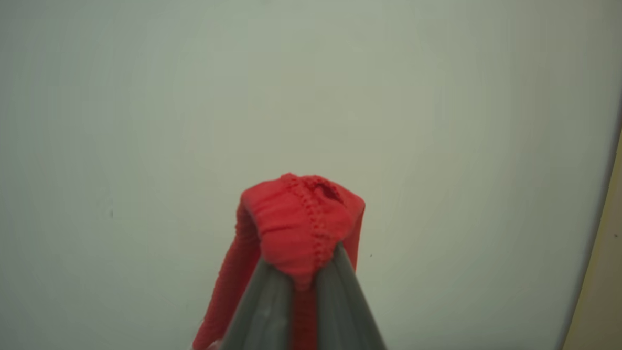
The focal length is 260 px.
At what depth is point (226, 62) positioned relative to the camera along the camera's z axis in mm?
459

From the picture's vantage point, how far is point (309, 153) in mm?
489

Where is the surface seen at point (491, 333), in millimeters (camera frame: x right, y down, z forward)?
(459, 400, 582)

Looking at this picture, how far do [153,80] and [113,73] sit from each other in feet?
0.251

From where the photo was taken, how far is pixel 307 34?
0.470 metres

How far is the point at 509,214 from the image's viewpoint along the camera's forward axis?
0.536 meters

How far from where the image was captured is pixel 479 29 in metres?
0.492

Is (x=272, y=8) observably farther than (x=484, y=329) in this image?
No

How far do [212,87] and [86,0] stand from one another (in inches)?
10.23

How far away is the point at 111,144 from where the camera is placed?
471mm

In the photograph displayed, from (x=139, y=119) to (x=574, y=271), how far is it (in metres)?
1.047

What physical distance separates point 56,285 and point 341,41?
0.724 meters

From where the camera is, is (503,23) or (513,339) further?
(513,339)

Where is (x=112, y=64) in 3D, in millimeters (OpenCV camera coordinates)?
(-353, -197, 456)

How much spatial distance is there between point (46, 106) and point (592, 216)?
46.77 inches

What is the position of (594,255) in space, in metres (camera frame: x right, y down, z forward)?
(0.707, 0.197, 0.560)

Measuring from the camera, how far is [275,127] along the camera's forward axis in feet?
1.569

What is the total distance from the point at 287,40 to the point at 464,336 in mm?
776

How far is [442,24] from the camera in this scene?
487 millimetres

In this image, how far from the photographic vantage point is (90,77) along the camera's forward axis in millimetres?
455

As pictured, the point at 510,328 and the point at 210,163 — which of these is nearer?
the point at 210,163
